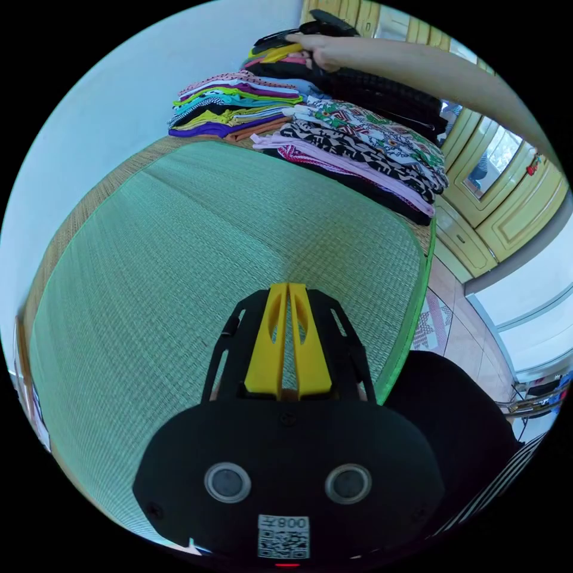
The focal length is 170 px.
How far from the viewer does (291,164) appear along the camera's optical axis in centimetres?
33.1

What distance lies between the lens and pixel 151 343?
0.564 feet

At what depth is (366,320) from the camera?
0.211m

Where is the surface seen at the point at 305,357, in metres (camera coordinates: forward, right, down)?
(0.073, 0.007, 0.030)

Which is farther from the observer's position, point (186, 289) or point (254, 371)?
point (186, 289)

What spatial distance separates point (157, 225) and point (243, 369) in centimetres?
33.5

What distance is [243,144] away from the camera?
36.9cm

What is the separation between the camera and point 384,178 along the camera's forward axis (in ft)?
0.860

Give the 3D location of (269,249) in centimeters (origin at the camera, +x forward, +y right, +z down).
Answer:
(24.1, -2.9, -6.1)

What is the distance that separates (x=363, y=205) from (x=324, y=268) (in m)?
0.183

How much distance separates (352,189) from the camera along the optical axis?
30.9 cm

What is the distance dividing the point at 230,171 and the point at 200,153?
0.584 ft

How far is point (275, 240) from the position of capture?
9.75 inches

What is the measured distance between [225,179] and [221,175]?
25 mm

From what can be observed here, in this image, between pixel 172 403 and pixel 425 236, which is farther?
pixel 425 236

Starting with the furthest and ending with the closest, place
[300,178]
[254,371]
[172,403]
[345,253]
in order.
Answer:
[300,178] > [345,253] > [172,403] > [254,371]

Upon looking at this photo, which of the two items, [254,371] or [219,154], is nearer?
[254,371]

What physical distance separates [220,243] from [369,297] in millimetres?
235

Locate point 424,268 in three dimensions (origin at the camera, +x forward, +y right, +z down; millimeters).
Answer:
(245, 244, -40)

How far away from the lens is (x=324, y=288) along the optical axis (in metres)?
0.222

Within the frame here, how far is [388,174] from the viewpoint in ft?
0.818

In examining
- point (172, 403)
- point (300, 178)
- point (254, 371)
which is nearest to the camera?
point (254, 371)

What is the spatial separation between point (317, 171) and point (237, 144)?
27.2 cm
